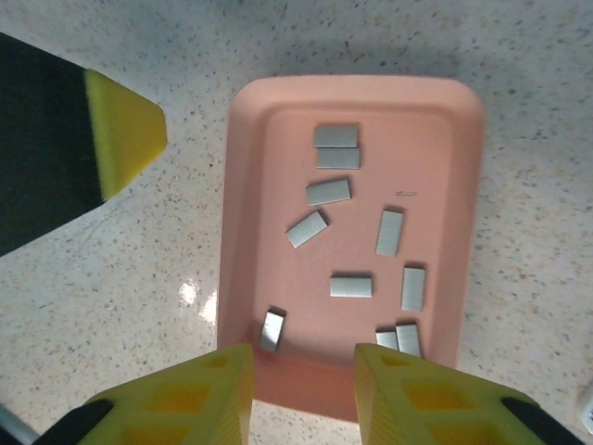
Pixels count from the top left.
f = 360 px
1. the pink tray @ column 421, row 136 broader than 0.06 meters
yep
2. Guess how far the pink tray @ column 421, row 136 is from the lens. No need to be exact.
0.21 meters
